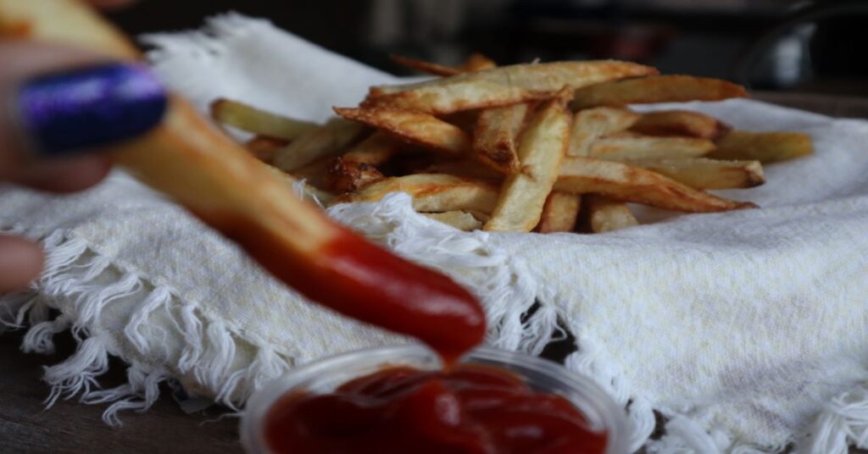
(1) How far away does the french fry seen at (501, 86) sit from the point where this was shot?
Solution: 41.2 centimeters
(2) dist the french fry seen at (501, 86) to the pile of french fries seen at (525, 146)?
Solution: 2.6 centimeters
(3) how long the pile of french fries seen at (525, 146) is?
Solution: 16.3 centimeters
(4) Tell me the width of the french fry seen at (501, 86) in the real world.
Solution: 1.0 centimeters
